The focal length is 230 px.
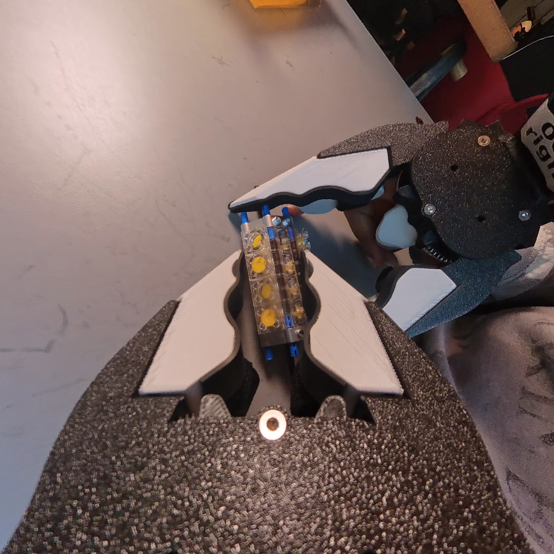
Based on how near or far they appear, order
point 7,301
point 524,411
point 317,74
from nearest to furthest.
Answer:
point 7,301 → point 524,411 → point 317,74

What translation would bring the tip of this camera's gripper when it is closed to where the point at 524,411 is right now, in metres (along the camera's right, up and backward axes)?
(0.167, -0.106, -0.005)

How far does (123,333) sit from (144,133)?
0.407ft

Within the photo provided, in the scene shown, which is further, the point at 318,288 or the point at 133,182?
the point at 133,182

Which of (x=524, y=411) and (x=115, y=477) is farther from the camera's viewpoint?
(x=524, y=411)

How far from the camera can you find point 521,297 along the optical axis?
0.765ft

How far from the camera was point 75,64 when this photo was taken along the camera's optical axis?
0.137 m

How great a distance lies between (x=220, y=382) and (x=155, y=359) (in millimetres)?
22

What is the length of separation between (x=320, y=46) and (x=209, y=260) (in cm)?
35.8

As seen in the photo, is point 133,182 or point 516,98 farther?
point 516,98

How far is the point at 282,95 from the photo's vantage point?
237mm

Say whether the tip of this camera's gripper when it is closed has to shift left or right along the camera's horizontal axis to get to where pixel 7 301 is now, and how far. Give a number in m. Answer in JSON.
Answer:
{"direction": "left", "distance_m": 0.111}

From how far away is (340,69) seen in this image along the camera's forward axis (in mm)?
324

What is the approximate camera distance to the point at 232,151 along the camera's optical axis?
0.182m

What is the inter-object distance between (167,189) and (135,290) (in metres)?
0.067

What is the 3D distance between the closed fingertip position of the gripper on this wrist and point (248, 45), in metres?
0.230

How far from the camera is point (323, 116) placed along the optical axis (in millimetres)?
268

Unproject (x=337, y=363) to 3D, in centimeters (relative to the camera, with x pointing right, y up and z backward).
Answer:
(1.8, -2.6, -7.0)

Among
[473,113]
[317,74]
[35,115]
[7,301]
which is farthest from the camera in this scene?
[473,113]

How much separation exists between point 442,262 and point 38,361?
0.663 ft

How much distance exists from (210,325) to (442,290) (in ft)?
0.400

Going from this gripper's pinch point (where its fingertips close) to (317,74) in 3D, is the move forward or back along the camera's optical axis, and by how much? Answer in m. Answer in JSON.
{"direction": "forward", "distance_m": 0.136}

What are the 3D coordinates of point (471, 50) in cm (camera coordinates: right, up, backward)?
(37.4, 43.6, -44.7)

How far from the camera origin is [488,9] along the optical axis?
1.188 feet

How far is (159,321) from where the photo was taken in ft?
0.275

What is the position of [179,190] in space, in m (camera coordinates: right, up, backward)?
(-0.063, 0.056, -0.150)

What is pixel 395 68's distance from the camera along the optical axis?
1.655 feet
